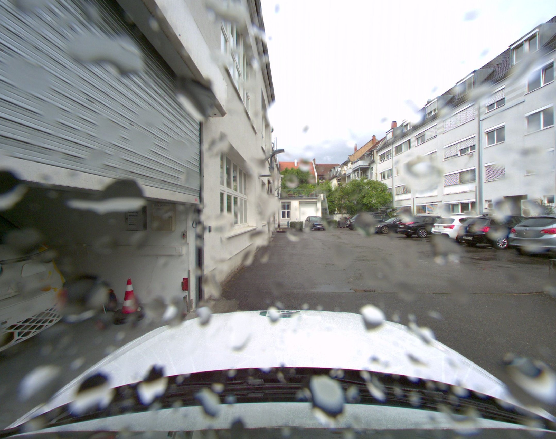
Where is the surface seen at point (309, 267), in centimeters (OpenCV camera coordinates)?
(87, 129, 688)

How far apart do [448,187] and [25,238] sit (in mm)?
32977

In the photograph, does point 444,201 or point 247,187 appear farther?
point 444,201

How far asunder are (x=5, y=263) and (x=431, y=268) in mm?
8170

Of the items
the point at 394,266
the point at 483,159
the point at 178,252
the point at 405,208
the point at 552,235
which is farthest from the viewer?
the point at 405,208

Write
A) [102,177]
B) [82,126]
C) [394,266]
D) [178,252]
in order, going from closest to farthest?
[82,126] → [102,177] → [178,252] → [394,266]

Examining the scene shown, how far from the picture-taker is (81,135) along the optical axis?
1.70 m

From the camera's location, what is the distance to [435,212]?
29.6m

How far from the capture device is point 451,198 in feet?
88.2

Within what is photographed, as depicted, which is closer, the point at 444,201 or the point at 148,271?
the point at 148,271

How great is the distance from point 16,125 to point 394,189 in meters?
42.3

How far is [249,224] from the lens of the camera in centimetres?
986

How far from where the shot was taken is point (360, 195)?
38445 millimetres

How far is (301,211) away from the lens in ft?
111

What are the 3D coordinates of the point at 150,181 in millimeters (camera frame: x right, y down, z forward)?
(-1326, -386, 2564)

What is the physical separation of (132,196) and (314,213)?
32.2 m

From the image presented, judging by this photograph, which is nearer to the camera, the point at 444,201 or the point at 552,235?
the point at 552,235

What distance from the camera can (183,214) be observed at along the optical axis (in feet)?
13.0

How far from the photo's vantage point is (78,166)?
1.70 metres

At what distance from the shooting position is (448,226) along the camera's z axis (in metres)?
13.4

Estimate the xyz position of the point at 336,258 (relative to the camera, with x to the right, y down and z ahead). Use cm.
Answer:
(195, 129, 835)

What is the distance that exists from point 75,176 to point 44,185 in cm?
26

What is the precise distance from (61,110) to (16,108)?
30 centimetres
